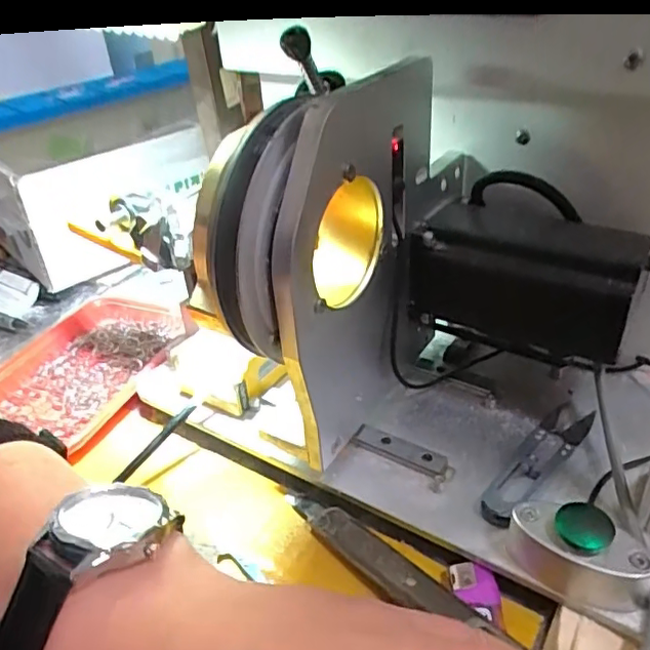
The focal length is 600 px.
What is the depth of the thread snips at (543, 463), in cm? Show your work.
Edges: (592, 411), (490, 524)
Actual size: about 8.1 cm
Apparent size = sqrt((592 - 490)^2 + (524 - 411)^2) = 152 px
Distance = focal length * actual size / apparent size = 600 * 8.1 / 152 = 32.0 cm
